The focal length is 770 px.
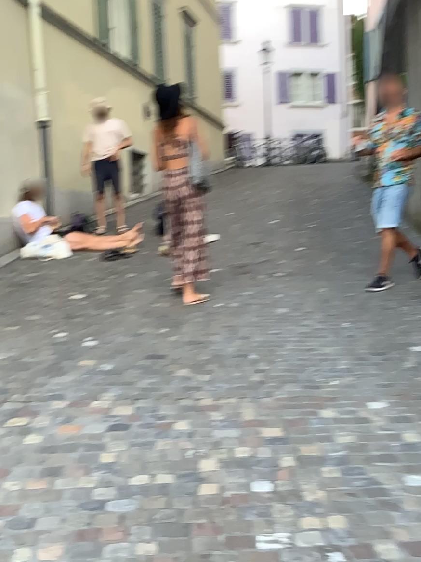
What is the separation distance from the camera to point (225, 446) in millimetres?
3313

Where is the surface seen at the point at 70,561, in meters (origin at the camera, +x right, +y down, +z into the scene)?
(-0.44, 0.89, 2.47)

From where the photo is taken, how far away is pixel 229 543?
8.34 feet

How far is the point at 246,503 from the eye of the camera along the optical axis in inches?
110

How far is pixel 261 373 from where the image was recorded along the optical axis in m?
4.28

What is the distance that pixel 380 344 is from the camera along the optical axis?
188 inches

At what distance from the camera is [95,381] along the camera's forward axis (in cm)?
417

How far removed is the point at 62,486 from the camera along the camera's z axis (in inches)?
117

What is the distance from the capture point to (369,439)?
3327 mm

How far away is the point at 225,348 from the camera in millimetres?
4770
